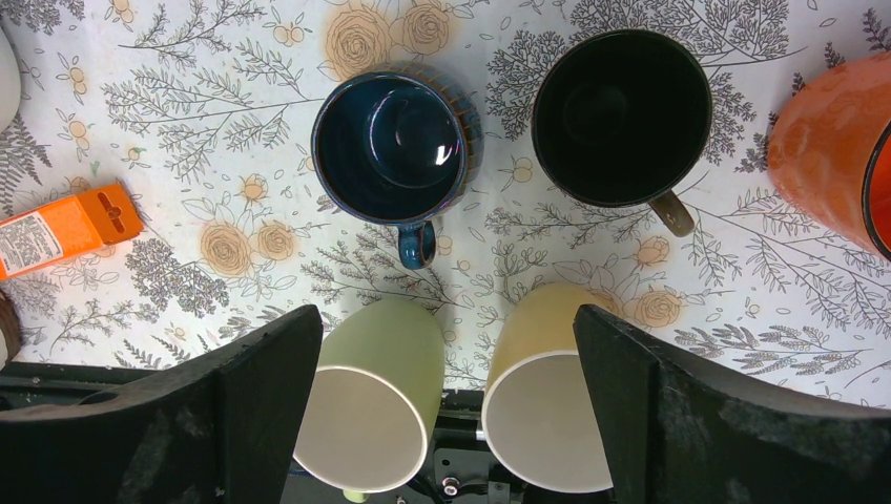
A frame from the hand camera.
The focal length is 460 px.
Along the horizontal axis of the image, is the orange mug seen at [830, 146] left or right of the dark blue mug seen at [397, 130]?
right
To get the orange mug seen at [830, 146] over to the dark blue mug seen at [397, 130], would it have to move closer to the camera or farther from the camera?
farther
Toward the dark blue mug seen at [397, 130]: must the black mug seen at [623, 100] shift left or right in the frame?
left
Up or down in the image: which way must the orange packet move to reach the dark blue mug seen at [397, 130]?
up
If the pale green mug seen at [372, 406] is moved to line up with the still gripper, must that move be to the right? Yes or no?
yes
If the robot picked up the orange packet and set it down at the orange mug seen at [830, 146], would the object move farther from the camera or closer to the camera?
closer
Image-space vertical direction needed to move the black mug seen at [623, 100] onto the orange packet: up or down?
down
